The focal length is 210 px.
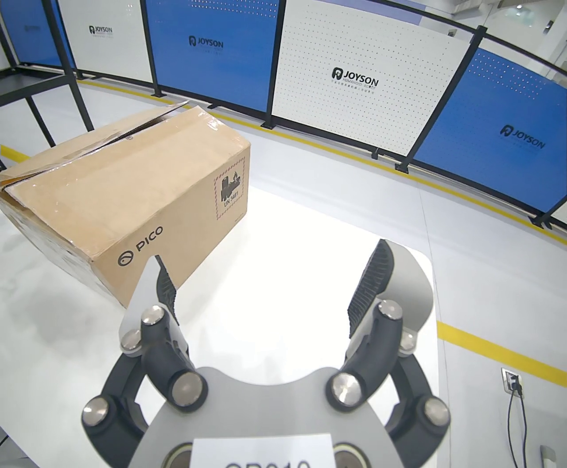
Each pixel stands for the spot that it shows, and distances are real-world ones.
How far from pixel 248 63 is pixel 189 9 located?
0.707m

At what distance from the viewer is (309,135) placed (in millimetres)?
2297

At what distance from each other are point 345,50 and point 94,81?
306.9cm

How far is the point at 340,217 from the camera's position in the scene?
1531 millimetres

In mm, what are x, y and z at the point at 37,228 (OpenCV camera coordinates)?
(-261, -10, 221)

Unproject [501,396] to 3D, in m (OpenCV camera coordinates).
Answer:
(1.080, 0.758, 0.906)

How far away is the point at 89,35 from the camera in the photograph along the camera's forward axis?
7.141 ft

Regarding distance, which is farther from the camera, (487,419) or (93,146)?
(487,419)

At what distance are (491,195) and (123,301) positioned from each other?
3.052 metres

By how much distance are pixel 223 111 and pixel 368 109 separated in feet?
5.100

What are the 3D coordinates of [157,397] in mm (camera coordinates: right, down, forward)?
(-149, 205, 268)

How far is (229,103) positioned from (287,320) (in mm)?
2640

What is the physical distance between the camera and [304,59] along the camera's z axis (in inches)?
74.19

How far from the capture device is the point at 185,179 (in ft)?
0.940

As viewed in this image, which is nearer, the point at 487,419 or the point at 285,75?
the point at 487,419

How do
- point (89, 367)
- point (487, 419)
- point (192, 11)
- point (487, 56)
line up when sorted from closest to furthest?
point (89, 367)
point (487, 419)
point (487, 56)
point (192, 11)

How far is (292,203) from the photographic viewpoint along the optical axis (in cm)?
53.4

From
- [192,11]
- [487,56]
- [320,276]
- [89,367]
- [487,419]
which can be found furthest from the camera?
[192,11]

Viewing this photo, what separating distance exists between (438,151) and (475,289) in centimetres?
136.9

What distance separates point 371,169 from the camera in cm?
202.1

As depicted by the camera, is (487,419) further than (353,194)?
No

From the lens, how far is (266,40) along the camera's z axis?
1.848 m

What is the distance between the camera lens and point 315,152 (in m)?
2.079
